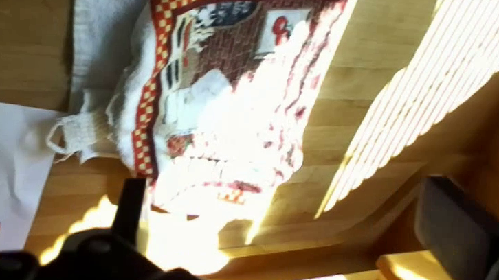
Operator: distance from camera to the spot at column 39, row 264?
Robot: 106mm
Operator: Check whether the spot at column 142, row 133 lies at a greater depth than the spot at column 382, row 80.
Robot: No
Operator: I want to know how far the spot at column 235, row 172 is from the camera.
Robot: 656mm
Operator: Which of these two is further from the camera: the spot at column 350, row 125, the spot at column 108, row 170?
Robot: The spot at column 350, row 125
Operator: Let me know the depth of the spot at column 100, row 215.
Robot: 627mm
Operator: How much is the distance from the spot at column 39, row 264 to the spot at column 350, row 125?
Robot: 635mm
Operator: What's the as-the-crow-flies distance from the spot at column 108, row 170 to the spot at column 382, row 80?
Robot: 370mm
